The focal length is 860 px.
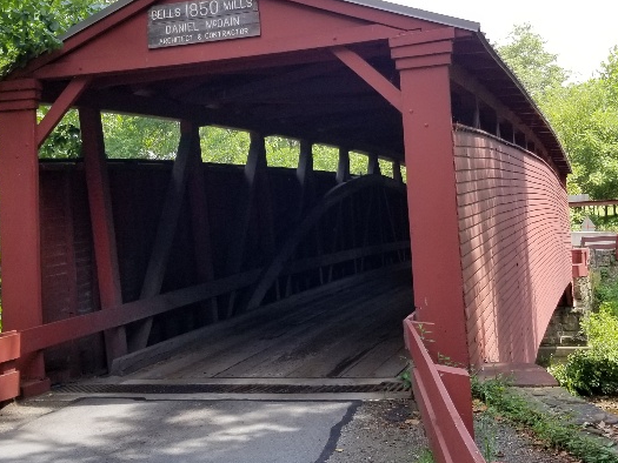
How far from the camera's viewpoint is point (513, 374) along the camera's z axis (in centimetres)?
732

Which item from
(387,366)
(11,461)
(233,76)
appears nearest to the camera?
(11,461)

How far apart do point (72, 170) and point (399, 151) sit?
38.9ft

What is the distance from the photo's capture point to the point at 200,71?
23.8ft

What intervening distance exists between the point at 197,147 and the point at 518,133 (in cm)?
740

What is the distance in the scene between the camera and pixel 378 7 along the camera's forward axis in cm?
634

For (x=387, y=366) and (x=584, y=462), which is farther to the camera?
(x=387, y=366)

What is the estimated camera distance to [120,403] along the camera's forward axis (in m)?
6.93

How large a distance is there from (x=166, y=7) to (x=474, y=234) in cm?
324

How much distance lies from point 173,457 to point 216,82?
5433mm

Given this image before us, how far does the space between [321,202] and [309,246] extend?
1.94 m

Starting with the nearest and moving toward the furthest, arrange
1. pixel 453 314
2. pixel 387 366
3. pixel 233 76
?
pixel 453 314, pixel 387 366, pixel 233 76

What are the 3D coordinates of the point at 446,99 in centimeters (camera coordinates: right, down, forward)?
(101, -98, 629)

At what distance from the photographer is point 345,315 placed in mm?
11638

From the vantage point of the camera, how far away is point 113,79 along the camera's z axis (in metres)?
7.46

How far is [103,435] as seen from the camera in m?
5.87

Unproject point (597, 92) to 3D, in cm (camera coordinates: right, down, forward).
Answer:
(1557, -754, 4626)

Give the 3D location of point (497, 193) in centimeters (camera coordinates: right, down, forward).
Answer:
(197, -40, 898)

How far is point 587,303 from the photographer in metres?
22.0

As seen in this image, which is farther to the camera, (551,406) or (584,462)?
(551,406)

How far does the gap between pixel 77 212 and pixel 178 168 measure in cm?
143

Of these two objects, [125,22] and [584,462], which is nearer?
[584,462]

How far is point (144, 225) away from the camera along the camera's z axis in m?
9.29
